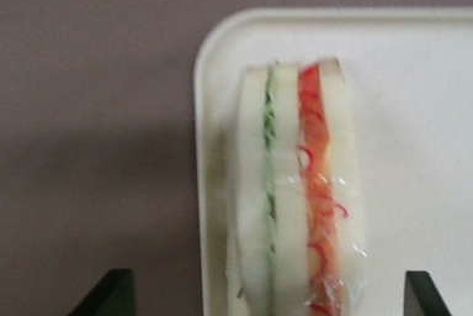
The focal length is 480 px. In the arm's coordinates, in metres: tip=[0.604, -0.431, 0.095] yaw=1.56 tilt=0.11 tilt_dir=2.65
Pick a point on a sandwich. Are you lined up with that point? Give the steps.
Sandwich: pixel (295, 242)
Going straight down, the gripper lands at: (273, 268)
Gap right in the image ≈ 0.008 m
Gap up in the image ≈ 0.009 m
Image right, in the arm's axes = (cos(yaw), sin(yaw)) = (cos(1.56), sin(1.56)) = (0.011, 1.000)
Image up, in the arm's axes = (-sin(yaw), cos(yaw)) = (-1.000, 0.011)
Move = gap right × image right + gap up × image up = 0.008 × (0.011, 1.000) + 0.009 × (-1.000, 0.011) = (-0.009, 0.008) m
Target = tip + move = (0.604, -0.431) + (-0.009, 0.008) = (0.595, -0.423) m
Distance to move = √((-0.009)² + 0.008²) = 0.012 m
Lined up (within 0.02 m)? 0.012 < 0.02, so yes
